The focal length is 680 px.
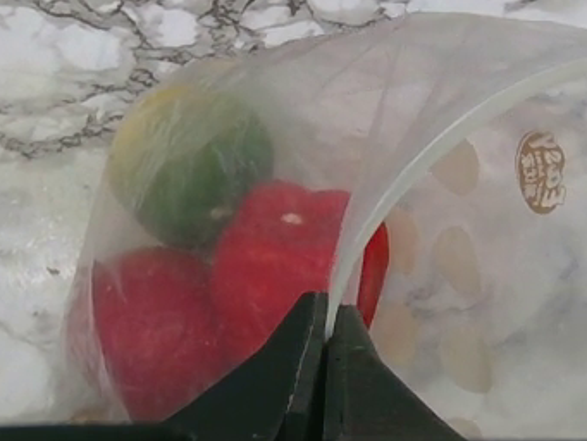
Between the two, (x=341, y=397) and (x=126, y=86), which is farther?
(x=126, y=86)

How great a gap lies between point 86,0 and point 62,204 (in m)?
0.107

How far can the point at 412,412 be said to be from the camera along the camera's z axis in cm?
8.3

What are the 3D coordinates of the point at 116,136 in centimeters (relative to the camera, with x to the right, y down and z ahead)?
(-8.8, -4.1, 34.6)

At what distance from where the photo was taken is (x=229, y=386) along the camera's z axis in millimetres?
93

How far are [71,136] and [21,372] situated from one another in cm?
11.9

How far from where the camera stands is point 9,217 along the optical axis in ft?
1.130

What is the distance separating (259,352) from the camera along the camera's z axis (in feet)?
0.354

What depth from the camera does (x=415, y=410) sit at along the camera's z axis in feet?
0.274

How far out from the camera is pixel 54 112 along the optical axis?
1.157 feet

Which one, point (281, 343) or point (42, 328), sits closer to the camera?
point (281, 343)

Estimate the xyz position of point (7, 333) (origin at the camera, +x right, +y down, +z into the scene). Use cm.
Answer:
(-13.8, 5.5, 33.8)

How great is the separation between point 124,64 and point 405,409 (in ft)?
1.018

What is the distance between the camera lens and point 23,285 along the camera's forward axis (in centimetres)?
34.1

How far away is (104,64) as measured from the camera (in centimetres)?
35.8

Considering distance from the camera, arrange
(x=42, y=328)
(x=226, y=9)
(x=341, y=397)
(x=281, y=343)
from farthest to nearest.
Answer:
1. (x=226, y=9)
2. (x=42, y=328)
3. (x=281, y=343)
4. (x=341, y=397)

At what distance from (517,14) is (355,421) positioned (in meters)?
0.353
